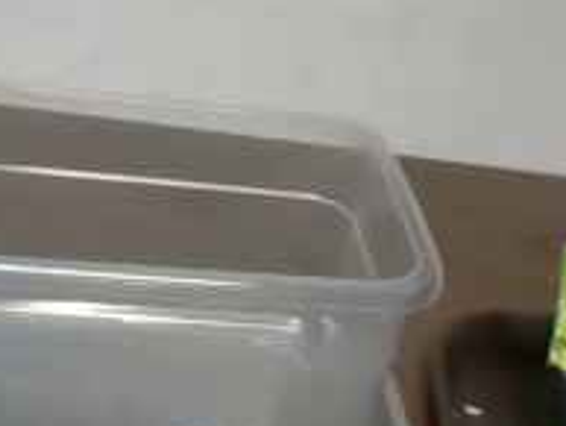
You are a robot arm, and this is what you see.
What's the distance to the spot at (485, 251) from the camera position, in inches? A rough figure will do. 21 in
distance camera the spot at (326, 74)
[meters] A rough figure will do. 0.61 m
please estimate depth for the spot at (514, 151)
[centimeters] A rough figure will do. 62 cm
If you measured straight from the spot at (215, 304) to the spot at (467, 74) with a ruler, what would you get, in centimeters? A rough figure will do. 37 cm
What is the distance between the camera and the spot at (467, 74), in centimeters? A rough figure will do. 60 cm
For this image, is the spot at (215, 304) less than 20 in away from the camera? yes
